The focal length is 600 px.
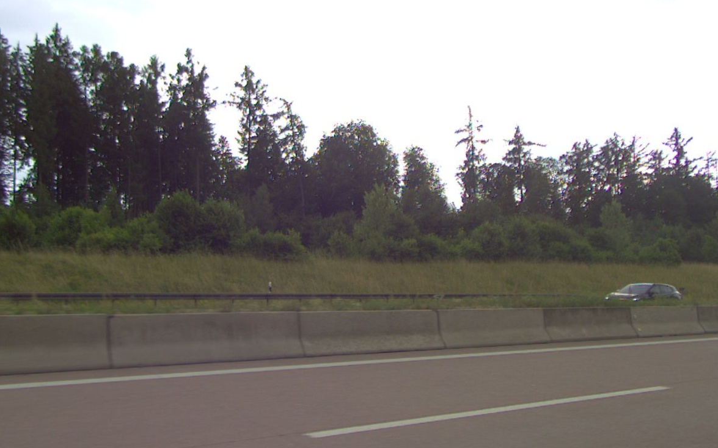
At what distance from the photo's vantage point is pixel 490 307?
14275mm

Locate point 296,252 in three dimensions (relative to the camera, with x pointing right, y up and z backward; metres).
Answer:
(-4.75, -2.02, -44.63)

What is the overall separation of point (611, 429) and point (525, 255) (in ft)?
184

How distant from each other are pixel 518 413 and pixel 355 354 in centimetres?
440

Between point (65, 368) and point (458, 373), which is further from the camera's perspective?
point (458, 373)

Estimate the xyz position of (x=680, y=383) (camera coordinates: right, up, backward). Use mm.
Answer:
(4496, -2190, -8954)

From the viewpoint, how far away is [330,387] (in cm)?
752

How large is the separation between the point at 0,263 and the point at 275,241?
60.9ft

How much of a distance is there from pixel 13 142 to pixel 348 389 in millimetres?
81193

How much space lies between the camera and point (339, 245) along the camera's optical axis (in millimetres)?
47903

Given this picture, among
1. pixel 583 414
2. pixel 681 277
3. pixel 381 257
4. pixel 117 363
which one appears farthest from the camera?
pixel 681 277

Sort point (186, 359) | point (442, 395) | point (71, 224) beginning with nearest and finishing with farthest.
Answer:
1. point (442, 395)
2. point (186, 359)
3. point (71, 224)

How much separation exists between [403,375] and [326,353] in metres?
2.42

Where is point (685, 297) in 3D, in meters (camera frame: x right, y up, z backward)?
(10.19, -2.28, -20.23)

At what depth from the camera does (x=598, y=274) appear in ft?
189

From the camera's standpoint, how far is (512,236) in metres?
61.2

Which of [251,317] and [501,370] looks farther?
[251,317]

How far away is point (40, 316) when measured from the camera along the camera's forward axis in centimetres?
834

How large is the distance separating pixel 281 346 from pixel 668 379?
19.7 ft

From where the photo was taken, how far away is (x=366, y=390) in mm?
7475

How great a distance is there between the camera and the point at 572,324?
1589 cm

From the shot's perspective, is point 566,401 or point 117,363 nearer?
point 566,401

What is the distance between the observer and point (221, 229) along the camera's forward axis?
4108cm
